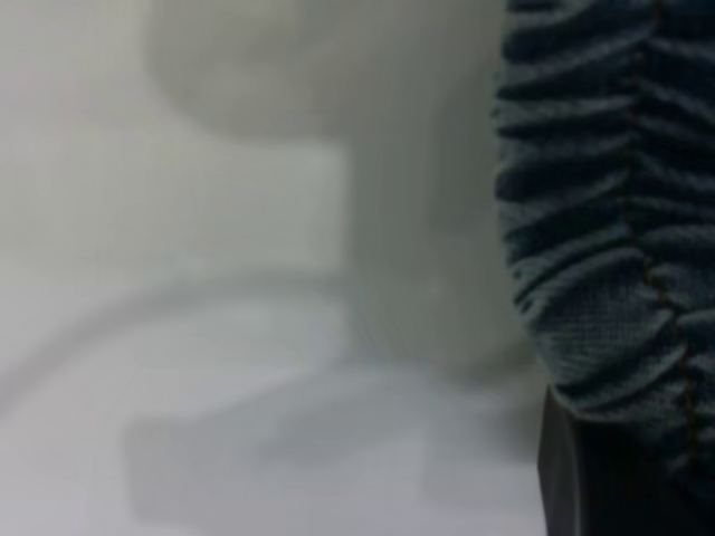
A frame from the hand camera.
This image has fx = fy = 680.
At what distance from the camera does the spot at pixel x=617, y=495 appear, in inches? Tell me briefly.

Somewhere near 3.5 inches.

Using depth, how far is the spot at pixel x=627, y=442 from the spot at pixel x=568, y=412, in inches? Tell me briefly.

About 0.5 inches, straight-line.

Let me know the depth of the spot at pixel x=695, y=468. (Unit: inches) Tell me briefly.

Depth: 3.8 inches.

How far is the spot at pixel x=663, y=511 from me, looking through this camera, in inches? Tell me briefly.

Approximately 3.4 inches.

Please give distance of the spot at pixel x=570, y=437 from the spot at pixel x=617, y=495. (Unit: inches) Answer in a sentence.

The distance is about 0.6 inches.

Tell me the distance from the camera to the spot at pixel x=685, y=501. (Unit: inches) Tell me briefly.

Estimated at 3.6 inches.

Can you estimate how far the spot at pixel x=695, y=468 is from the spot at pixel x=685, y=501, in inches? Tell me briefly.

~0.3 inches

From where this photo was taken, how far away is the spot at pixel x=570, y=437, in inches? Answer in a sentence.

Its depth is about 4.2 inches.

